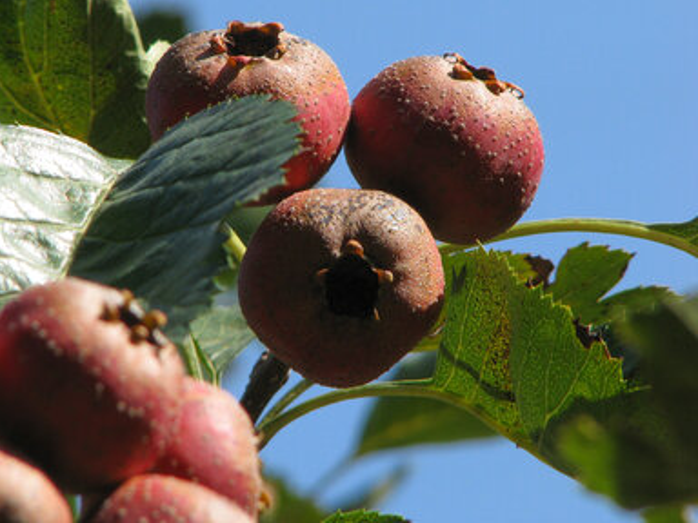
Operator: Is the cluster of berries at (378, 229)'s width bigger than 6.4 cm? Format: JSON
Robot: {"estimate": false}
Operator: Is the reddish-pink fruit at (79, 382)'s width bigger than 4 cm? Format: JSON
Robot: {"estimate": false}
Operator: Work out how far the fruit stem at (346, 396) is from the camera's viewpoint. [centimetres] No need to be exact. Format: JSON
Robot: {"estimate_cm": 19}
